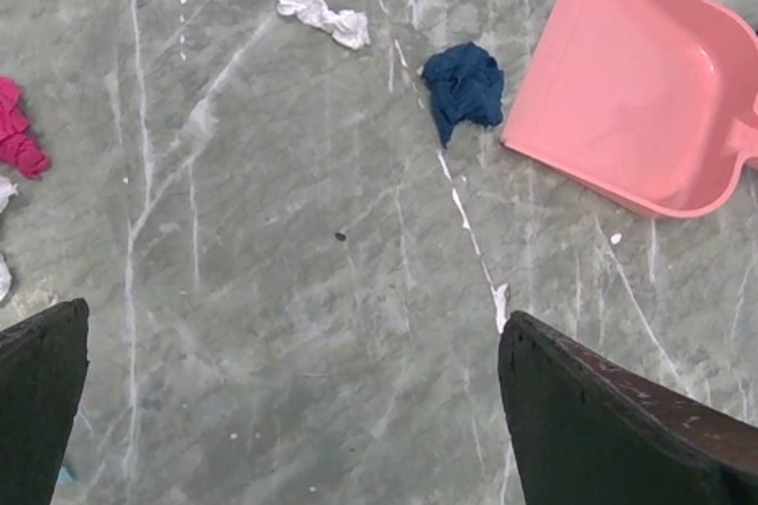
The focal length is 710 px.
Prompt: To slide the dustpan away from the centre of the photo, which side of it should you push on, left or right?
(A) left
(B) right
Response: A

Prompt: Would a rightward sideways sweep of the gripper, in the camera's view, be the direction that could clip the dustpan?
(A) no
(B) yes
Response: B

